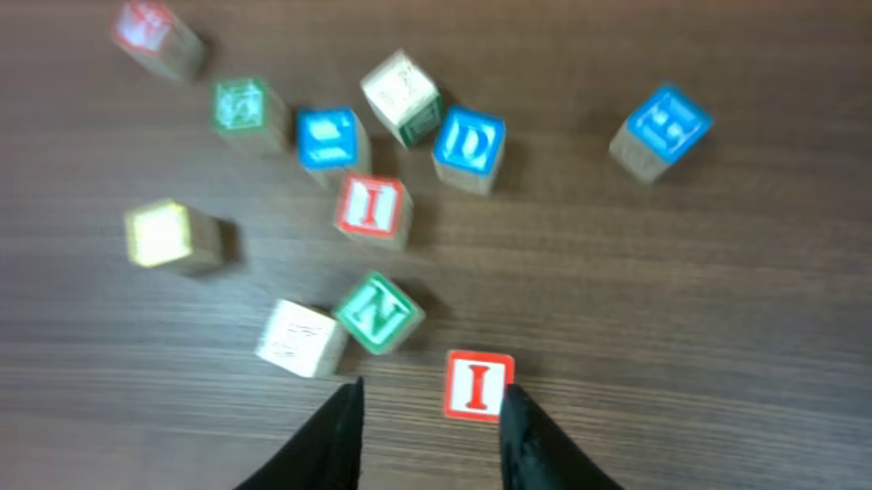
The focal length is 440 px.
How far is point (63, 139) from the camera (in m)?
0.292
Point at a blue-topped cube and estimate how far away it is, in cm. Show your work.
Pixel: (470, 142)
Edges: (457, 185), (481, 113)
Size in the image = √((481 - 457)² + (185 - 113)²) = 76 px
Actual size ≈ 4.0 cm
Distance = focal length × actual size / size in the image = 440 × 4.0 / 76 = 23.2 cm
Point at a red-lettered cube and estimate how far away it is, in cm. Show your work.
Pixel: (480, 376)
Edges: (475, 419), (482, 353)
Size in the image = √((482 - 475)² + (419 - 353)²) = 66 px
Actual size ≈ 2.9 cm
Distance = focal length × actual size / size in the image = 440 × 2.9 / 66 = 19.3 cm
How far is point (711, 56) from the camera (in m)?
0.251
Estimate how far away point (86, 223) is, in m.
0.276
